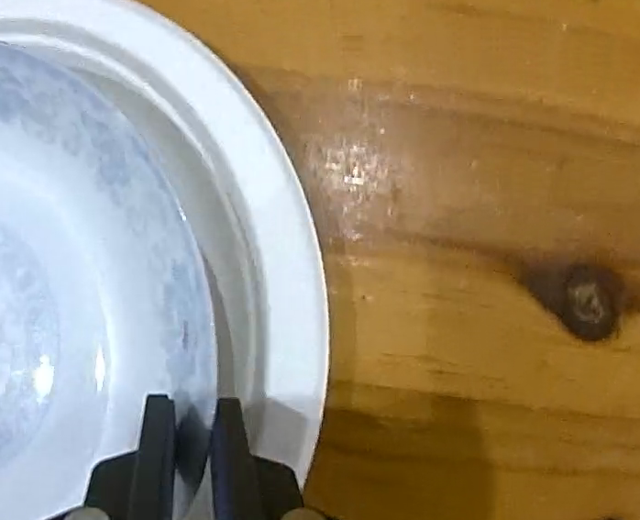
Operator: Distance of the point at (593, 202) from the lens?
Robot: 15 centimeters
Operator: Give the depth of the point at (228, 81) relative to the camera.
Robot: 14 centimeters
Operator: what depth is the point at (553, 460) at
Robot: 14 centimeters
Operator: Distance of the point at (457, 133) from the lens?
Robot: 16 centimeters
Operator: How far into the scene is the point at (341, 480), counting from the camera?
Robot: 15 centimeters
Operator: What is the true 3D distance from the point at (553, 460) to the point at (341, 480)?
Robot: 6 centimeters
Operator: Is the separation between the point at (222, 67) and the camera under 30 centimeters? Yes or no?
Robot: yes
